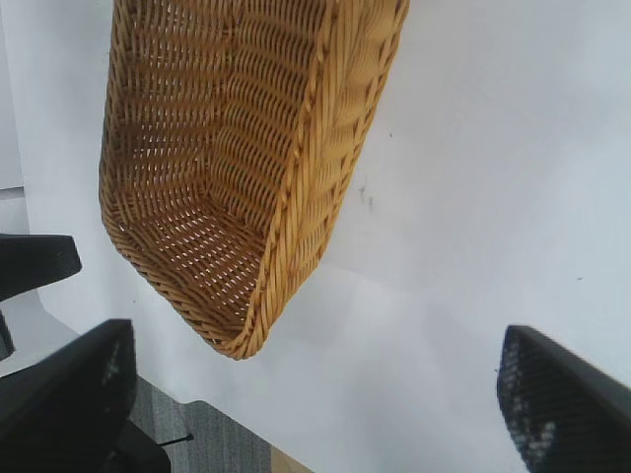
distant one of the surface at column 479, row 20, the surface at column 525, row 387: the surface at column 479, row 20
the surface at column 378, row 150 z distance from camera: 31 cm
which nearer the surface at column 185, row 380 or the surface at column 157, row 102: the surface at column 157, row 102
farther from lens, the surface at column 564, row 355 or the surface at column 397, row 100: the surface at column 397, row 100
measured distance the surface at column 525, row 387 to the surface at column 397, row 100: 22 cm
